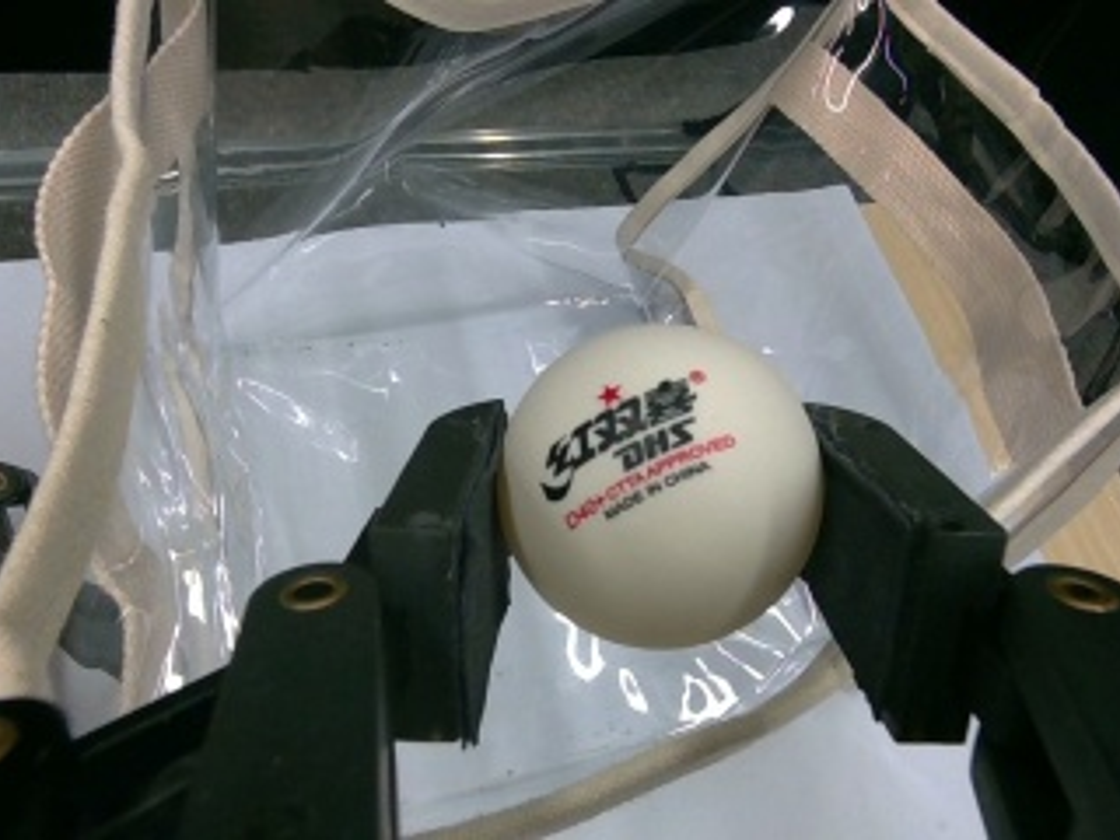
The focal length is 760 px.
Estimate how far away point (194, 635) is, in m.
0.278
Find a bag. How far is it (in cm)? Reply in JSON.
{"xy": [337, 253], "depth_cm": 36.7}
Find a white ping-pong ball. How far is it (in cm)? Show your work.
Position in the image: (659, 481)
Endpoints: (502, 486), (820, 486)
Span in pixels = 820 − 502 = 318 px
Real span ≈ 3.8 cm
Depth = focal length × real span / span in pixels = 760 × 3.8 / 318 = 9.1 cm
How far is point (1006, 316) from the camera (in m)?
0.235
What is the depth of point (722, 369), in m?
0.090
